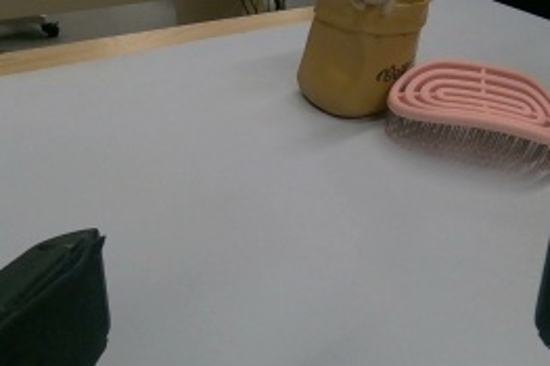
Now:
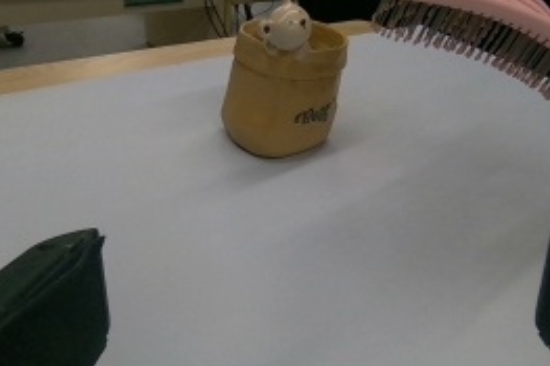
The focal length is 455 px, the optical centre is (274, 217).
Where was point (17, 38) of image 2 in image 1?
[53, 29]
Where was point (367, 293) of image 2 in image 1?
[466, 243]
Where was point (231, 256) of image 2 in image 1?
[327, 207]
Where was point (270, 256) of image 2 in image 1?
[366, 207]
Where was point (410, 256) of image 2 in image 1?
[504, 209]
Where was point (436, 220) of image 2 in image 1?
[523, 176]
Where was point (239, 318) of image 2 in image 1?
[346, 264]
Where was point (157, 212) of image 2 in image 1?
[248, 167]
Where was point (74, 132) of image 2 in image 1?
[154, 96]
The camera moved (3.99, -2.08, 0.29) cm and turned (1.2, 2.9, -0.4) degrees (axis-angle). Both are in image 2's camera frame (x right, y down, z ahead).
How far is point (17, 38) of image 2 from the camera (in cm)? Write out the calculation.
Same point in image 1: (53, 29)
Lens distortion: small
Corrected for the turn = (53, 29) rotated by (-1.2, -2.9, 0.4) degrees = (27, 34)
Disparity in x = 27 - 17 = 10 px
Pixels from centre = 27 - 274 = -247 px
Depth = (focal length × move right - pixels from centre × move ahead) / disparity = (455 × 3.99 - (-247) × 0.29) / 10 = (1815.45 - (-71.63)) / 10 = 1887.08 / 10 = 188.7 cm
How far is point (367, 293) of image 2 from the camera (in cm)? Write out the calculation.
Same point in image 1: (466, 243)
Lens distortion: small
Corrected for the turn = (466, 243) rotated by (-1.2, -2.9, 0.4) degrees = (439, 253)
Disparity in x = 439 - 367 = 72 px
Pixels from centre = 439 - 274 = 165 px
Depth = (focal length × move right - pixels from centre × move ahead) / disparity = (455 × 3.99 - 165 × 0.29) / 72 = (1815.45 - 47.85) / 72 = 1767.6 / 72 = 24.5 cm
